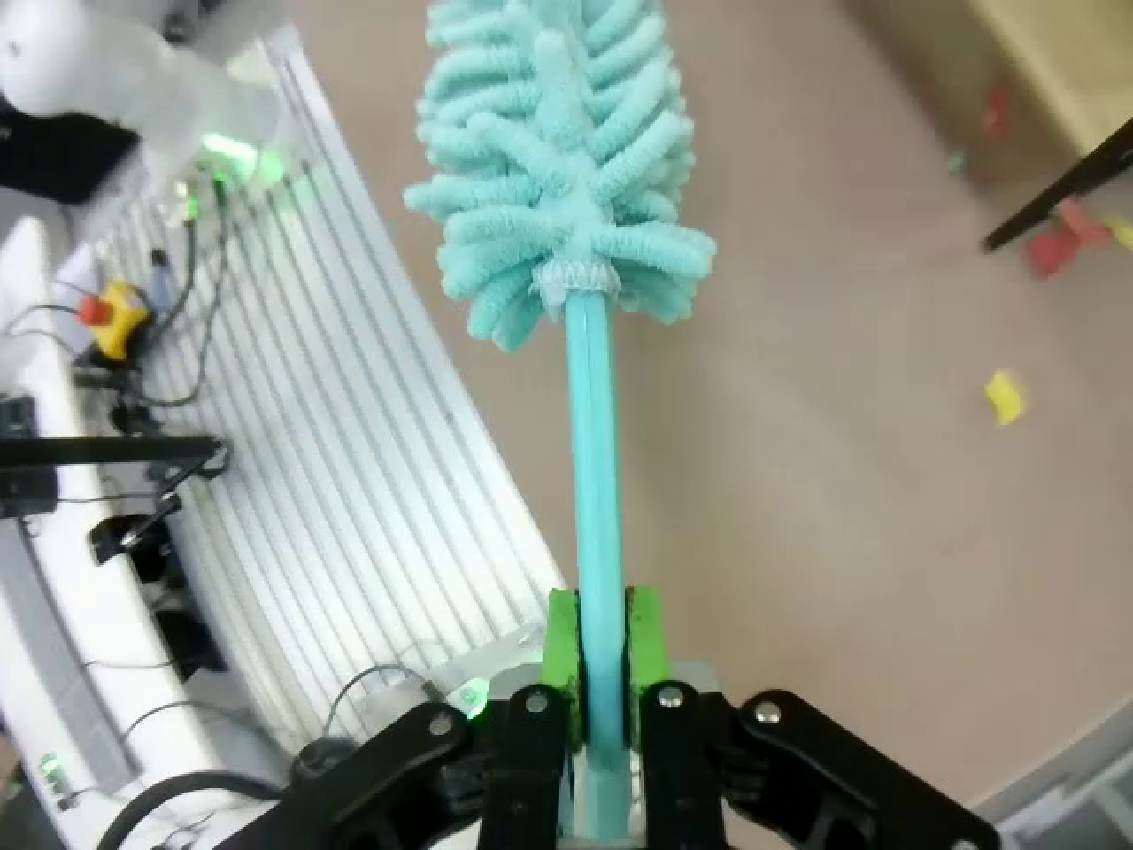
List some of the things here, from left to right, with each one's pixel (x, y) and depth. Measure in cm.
1. red block: [995, 117]; 37.0 cm
2. yellow block: [1006, 395]; 38.1 cm
3. red block: [1047, 254]; 36.5 cm
4. red block: [1073, 215]; 35.5 cm

